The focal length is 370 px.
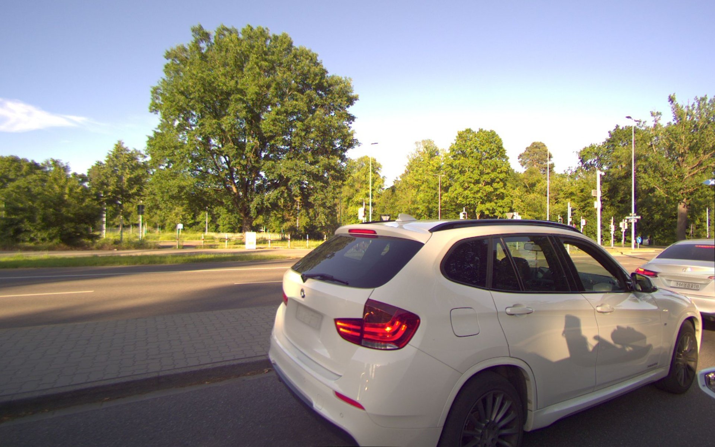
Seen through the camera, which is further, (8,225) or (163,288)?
(8,225)

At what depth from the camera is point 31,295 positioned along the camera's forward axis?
22.9ft

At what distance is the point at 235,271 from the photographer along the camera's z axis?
1154 centimetres

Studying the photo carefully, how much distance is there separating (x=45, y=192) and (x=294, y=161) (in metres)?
16.3

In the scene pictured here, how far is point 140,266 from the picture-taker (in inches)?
493

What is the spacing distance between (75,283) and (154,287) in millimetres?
2154

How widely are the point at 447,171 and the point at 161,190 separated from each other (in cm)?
5628

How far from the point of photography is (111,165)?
77.4ft

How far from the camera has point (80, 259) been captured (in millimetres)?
13801

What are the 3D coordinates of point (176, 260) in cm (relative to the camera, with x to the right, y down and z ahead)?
(-767, 137, 1527)

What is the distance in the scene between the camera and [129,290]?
303 inches

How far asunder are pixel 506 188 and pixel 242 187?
51.1 meters

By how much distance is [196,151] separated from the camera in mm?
30045

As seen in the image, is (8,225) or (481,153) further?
(481,153)

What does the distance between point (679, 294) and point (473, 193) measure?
67.3 metres

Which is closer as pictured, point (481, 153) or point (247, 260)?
point (247, 260)

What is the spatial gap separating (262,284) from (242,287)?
544 millimetres

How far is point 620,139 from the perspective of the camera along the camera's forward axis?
224 ft

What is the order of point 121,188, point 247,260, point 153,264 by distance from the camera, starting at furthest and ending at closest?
point 121,188 → point 247,260 → point 153,264

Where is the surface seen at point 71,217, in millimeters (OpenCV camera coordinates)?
(-16190, -478, 20556)

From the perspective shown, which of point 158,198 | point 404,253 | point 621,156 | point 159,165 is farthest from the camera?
point 621,156

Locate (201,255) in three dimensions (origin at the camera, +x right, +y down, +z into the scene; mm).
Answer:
(-7115, 1254, 16412)

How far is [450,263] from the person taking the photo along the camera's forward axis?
2270 mm
